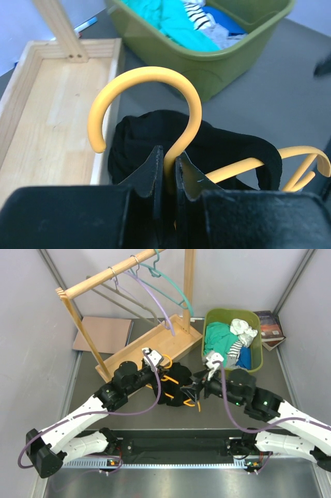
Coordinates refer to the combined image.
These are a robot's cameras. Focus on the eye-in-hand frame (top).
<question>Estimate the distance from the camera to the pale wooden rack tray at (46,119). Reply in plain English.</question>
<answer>44.8 centimeters, roughly.</answer>
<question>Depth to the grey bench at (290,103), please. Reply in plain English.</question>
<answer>Maybe 45.6 centimeters.</answer>
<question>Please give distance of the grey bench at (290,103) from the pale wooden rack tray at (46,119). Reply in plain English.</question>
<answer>I get 55.0 centimeters.</answer>
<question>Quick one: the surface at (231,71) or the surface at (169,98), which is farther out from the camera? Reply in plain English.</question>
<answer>Looks like the surface at (169,98).</answer>
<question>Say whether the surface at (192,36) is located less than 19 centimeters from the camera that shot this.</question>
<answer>No</answer>
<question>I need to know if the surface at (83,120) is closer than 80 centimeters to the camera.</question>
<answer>Yes</answer>
